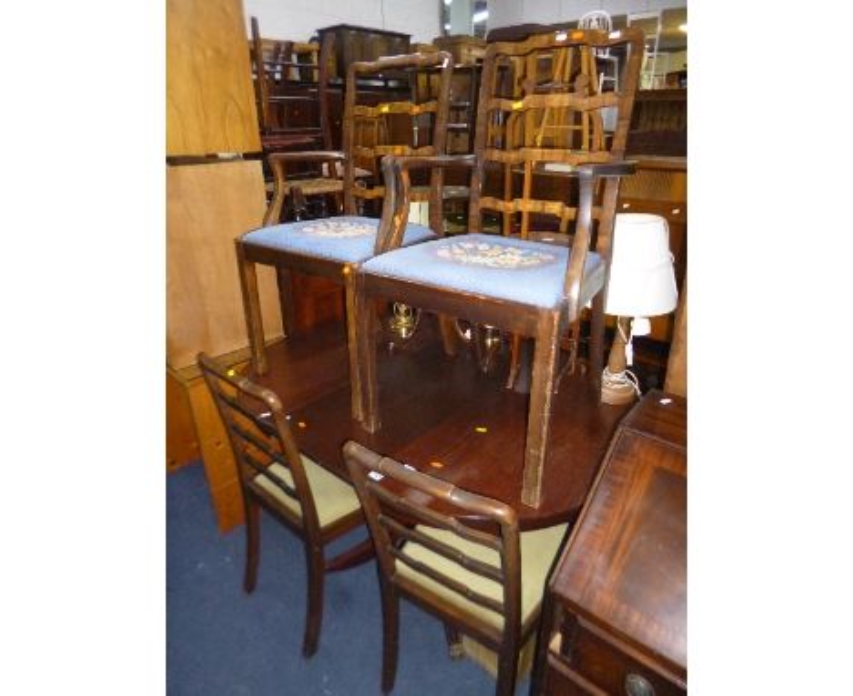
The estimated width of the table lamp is 0.16 meters.
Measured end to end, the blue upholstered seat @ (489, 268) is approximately 0.53 meters.
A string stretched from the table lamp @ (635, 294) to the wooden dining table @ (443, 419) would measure 0.57 meters.
